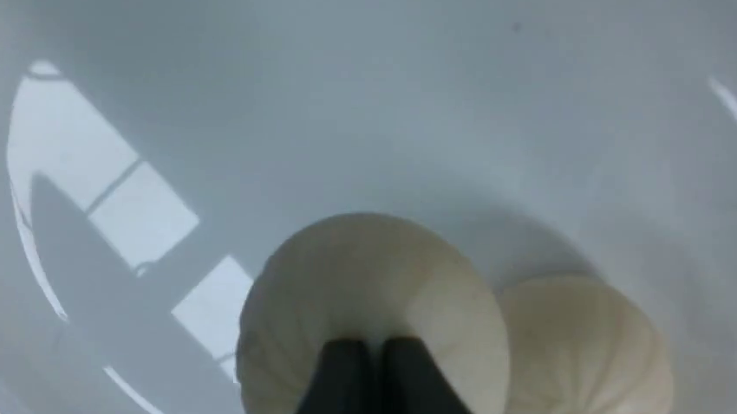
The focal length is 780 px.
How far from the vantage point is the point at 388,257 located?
0.399 feet

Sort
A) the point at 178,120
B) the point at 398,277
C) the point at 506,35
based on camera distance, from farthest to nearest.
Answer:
the point at 178,120 > the point at 506,35 > the point at 398,277

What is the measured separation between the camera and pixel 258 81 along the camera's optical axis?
0.742 feet

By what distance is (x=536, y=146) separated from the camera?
0.697ft

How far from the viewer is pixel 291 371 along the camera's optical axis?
118 millimetres

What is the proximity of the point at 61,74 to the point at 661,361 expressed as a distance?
0.616 feet

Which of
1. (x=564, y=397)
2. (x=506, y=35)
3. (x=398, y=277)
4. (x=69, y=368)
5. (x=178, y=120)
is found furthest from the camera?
(x=69, y=368)

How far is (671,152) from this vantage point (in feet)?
0.668

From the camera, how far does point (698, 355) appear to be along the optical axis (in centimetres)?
21.2

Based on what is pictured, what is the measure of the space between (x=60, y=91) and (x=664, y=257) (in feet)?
0.598

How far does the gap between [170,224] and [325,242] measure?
13.0 centimetres

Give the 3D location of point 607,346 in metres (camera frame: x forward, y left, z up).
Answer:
(0.186, -0.055, -0.032)

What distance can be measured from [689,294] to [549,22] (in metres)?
0.080

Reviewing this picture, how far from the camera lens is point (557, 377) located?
186 mm

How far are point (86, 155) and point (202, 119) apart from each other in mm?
42

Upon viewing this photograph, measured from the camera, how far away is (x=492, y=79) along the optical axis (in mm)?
211

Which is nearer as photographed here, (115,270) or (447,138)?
(447,138)

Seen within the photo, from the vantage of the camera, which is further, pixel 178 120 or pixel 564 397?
pixel 178 120

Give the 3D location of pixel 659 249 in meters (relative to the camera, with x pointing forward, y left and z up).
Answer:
(0.211, -0.077, -0.011)

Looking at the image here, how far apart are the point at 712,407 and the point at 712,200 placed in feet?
0.179

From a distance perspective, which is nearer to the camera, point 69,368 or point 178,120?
point 178,120

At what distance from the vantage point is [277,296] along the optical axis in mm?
123

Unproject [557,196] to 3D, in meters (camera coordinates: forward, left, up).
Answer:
(0.215, -0.051, 0.003)
